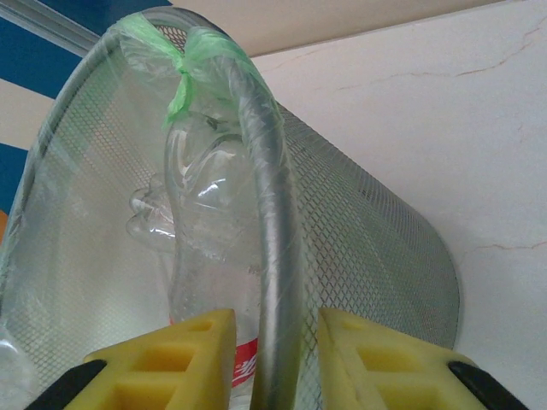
What depth would a depth sensor at the camera report for the spot at 163,358 (cm)?
7.1 centimeters
Compute the depth difference, the spot at 396,151 minus the spot at 518,100. Give it in cm.
6.4 centimeters
Can you tell how far the spot at 97,257 is from the camera (cm)?
25.4 centimeters
For this image, determine the depth of the spot at 27,249. Give it in cm.
23.7 centimeters
How far is the spot at 72,231 from where the picture was taken (cm)?
24.8 centimeters
Guess how far the spot at 520,198 is from the lens. Give it in cm.
27.9 centimeters
If I drew a straight line from the spot at 518,100 to the spot at 27,249, how long would it be (cm)?
41.6 centimeters
Could you tell me how far apart the spot at 97,257 and the spot at 163,358 really are (cm)?
21.4 centimeters
